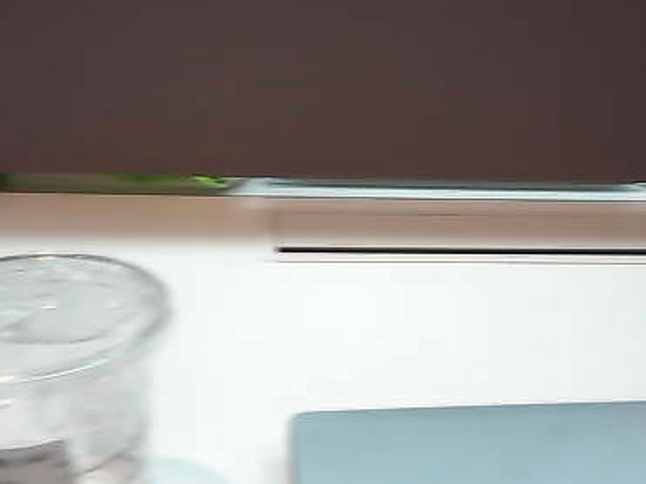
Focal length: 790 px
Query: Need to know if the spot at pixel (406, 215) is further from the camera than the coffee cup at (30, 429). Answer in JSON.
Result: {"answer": true}
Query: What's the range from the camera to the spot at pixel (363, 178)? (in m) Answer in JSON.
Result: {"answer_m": 0.749}
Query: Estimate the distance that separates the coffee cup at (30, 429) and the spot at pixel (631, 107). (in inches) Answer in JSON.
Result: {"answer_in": 25.1}
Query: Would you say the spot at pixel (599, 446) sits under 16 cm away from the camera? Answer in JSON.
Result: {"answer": false}
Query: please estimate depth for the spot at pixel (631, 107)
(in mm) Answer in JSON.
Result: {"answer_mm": 730}
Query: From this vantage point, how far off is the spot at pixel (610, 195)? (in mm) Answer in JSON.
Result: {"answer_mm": 789}
